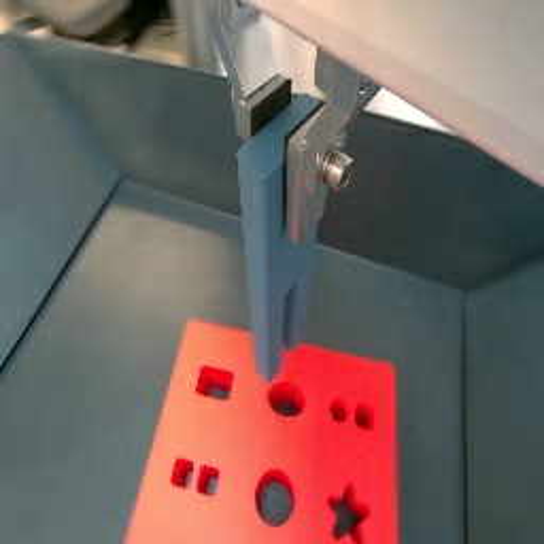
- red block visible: Yes.
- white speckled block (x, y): White speckled block not visible.
